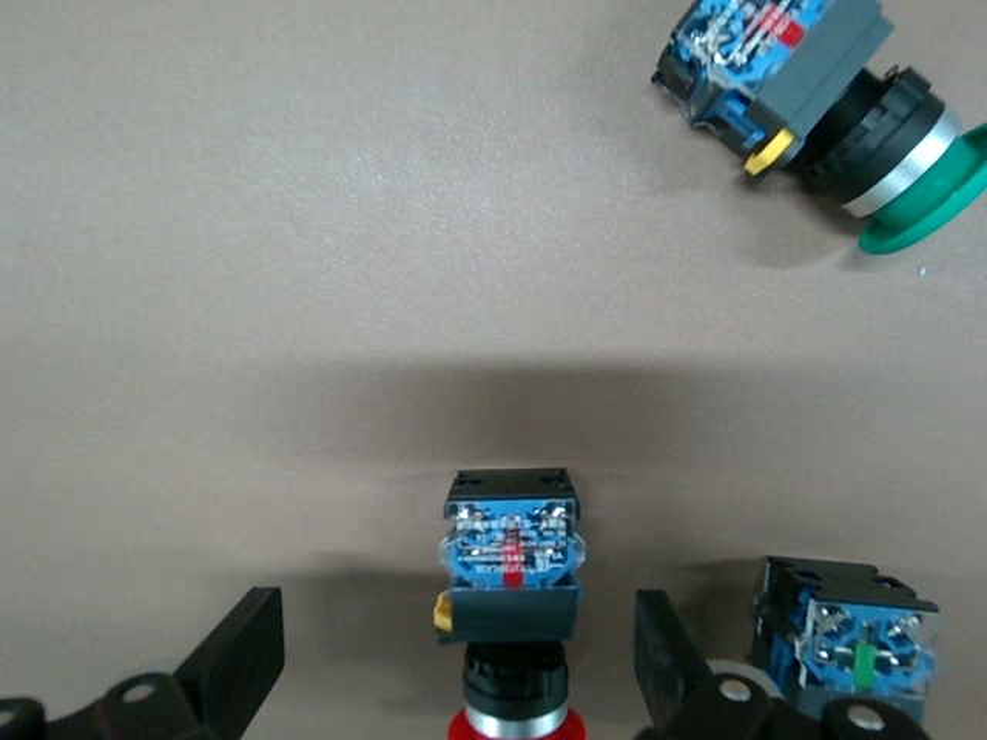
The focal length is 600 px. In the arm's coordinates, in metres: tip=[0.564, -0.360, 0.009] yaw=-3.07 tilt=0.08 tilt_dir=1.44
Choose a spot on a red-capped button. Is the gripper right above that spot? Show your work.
Red-capped button: at (511, 595)
Spot straight below the gripper: (460, 602)
Error right in the image ≈ 0.015 m
Error up in the image ≈ 0.008 m
Image right, in the arm's axes = (cos(yaw), sin(yaw)) = (cos(-3.07), sin(-3.07)) = (-0.997, -0.072)
Image up, in the arm's axes = (-sin(yaw), cos(yaw)) = (0.072, -0.997)
Move = error right × image right + error up × image up = 0.015 × (-0.997, -0.072) + 0.008 × (0.072, -0.997) = (-0.014, -0.009) m
Goal = tip + move = (0.564, -0.360) + (-0.014, -0.009) = (0.550, -0.369) m
Length of the move = √((-0.014)² + (-0.009)²) = 0.017 m
Lined up (within 0.02 m)? 0.017 < 0.02, so yes
